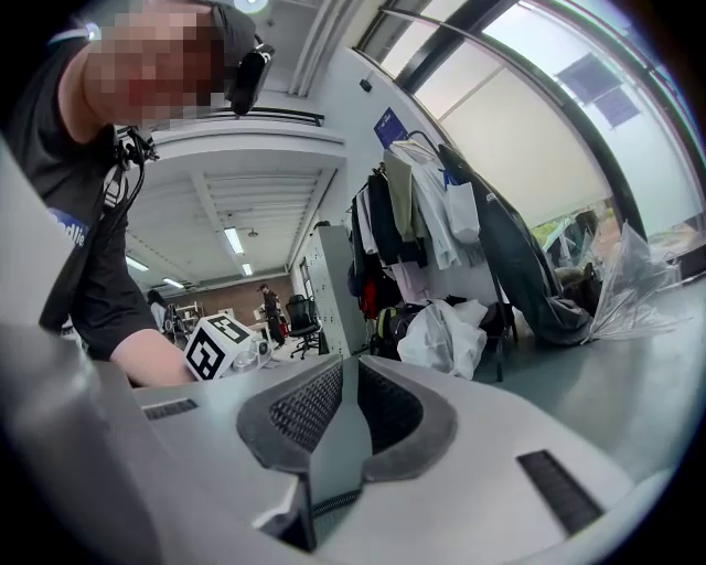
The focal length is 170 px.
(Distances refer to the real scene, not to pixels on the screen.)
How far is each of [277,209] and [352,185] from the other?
6.174 feet

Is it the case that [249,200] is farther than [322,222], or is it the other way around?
[249,200]

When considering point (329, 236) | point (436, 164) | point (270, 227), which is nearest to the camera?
point (436, 164)

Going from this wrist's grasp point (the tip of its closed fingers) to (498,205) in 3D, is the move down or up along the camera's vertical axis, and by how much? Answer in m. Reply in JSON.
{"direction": "up", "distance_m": 0.389}

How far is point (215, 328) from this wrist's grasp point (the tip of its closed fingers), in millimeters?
173

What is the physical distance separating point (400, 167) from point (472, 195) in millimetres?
403

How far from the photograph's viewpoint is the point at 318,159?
1.915 metres

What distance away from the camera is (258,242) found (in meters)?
4.167

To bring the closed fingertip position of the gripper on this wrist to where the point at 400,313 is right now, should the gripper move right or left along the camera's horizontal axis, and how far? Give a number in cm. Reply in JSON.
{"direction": "right", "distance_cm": 29.6}

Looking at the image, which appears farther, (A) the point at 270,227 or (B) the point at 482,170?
(A) the point at 270,227

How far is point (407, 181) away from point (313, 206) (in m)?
2.743

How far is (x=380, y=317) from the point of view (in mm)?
1136

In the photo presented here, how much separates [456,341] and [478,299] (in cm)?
51.0

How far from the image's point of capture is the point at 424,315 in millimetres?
829

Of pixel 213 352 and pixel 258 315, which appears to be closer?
pixel 213 352

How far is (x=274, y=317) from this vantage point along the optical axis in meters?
4.117

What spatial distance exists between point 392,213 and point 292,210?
294.7cm

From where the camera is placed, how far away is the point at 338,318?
6.738ft

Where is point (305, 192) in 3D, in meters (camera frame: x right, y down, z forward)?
(-0.818, -1.591, 2.900)

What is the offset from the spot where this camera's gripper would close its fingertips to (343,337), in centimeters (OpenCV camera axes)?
(-5.4, 70.6, 192.2)

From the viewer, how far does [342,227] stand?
7.459 feet

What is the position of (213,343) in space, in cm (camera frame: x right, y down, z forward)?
(-16.0, 7.9, 15.8)

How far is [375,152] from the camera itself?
4.948ft

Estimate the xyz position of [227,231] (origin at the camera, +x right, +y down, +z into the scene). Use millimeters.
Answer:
(-2200, -835, 2605)

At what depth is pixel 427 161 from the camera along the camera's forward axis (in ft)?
3.025

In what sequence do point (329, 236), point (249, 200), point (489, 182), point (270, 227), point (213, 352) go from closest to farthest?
point (213, 352) < point (489, 182) < point (329, 236) < point (249, 200) < point (270, 227)

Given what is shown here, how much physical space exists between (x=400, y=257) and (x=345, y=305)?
46.00 inches
